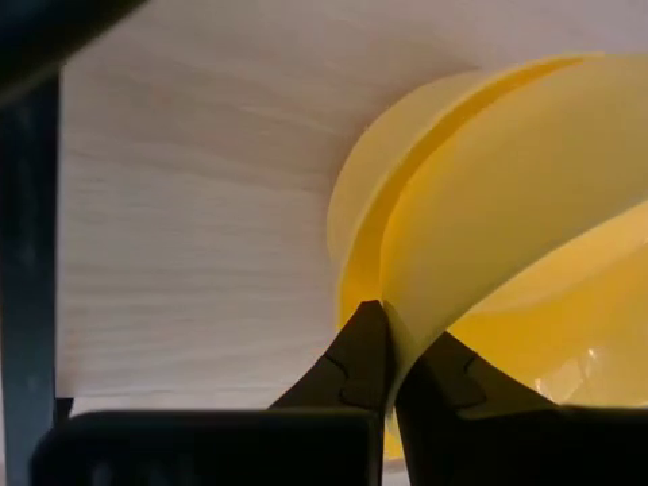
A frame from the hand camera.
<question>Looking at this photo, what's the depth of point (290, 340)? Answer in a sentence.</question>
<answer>Point (290, 340) is at a depth of 6.4 inches.</answer>
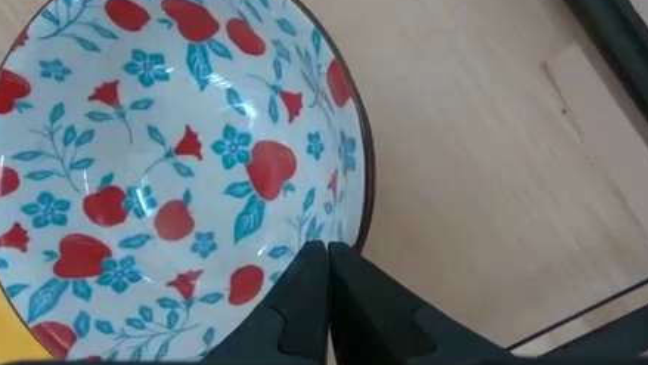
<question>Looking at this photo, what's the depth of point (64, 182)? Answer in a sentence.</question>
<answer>Point (64, 182) is at a depth of 5.8 inches.</answer>
